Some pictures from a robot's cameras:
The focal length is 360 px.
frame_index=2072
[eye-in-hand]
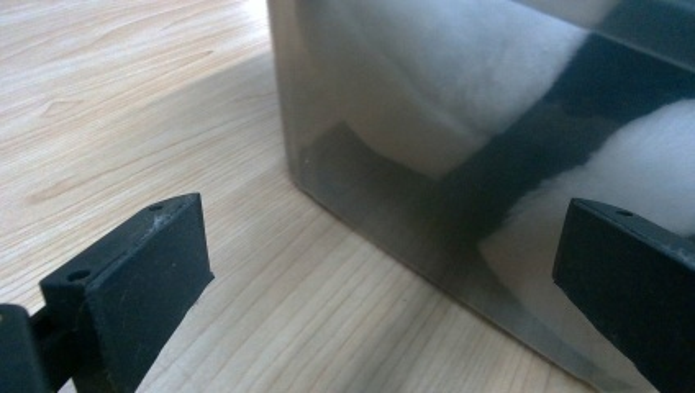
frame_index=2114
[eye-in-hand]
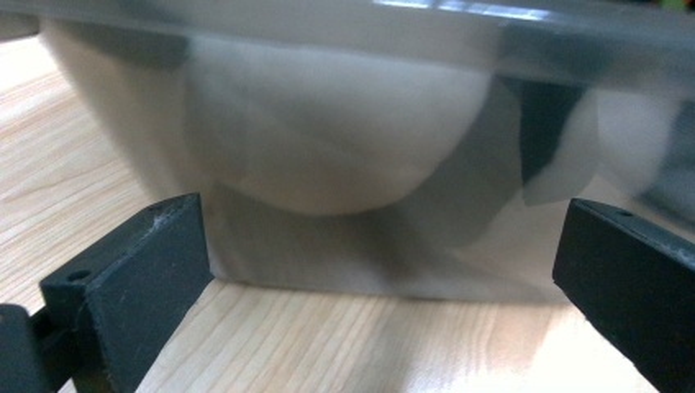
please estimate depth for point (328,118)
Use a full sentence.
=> From the viewpoint of this photo, point (328,118) is 9.1 cm away.
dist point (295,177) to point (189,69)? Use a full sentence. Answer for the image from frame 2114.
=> Point (295,177) and point (189,69) sit about 4.1 cm from each other.
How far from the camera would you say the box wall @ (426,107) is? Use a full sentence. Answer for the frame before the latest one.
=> The picture puts the box wall @ (426,107) at a depth of 9.9 cm.
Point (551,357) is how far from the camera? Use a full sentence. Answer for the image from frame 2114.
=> Point (551,357) has a depth from the camera of 15.1 cm.
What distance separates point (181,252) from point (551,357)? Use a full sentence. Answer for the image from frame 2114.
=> Between point (181,252) and point (551,357), the distance is 15.5 cm.
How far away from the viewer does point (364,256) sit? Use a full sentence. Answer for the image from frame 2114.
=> In camera coordinates, point (364,256) has a depth of 13.6 cm.
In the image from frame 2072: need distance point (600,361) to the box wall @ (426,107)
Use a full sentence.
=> Measured point to point, point (600,361) and the box wall @ (426,107) are 10.3 cm apart.
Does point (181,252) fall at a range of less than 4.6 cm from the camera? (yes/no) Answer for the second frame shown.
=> No
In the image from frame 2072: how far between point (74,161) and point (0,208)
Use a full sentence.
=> distance from point (74,161) to point (0,208) is roughly 3.5 cm
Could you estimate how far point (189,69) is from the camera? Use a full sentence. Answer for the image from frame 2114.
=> The z-distance from the camera to point (189,69) is 7.9 cm.
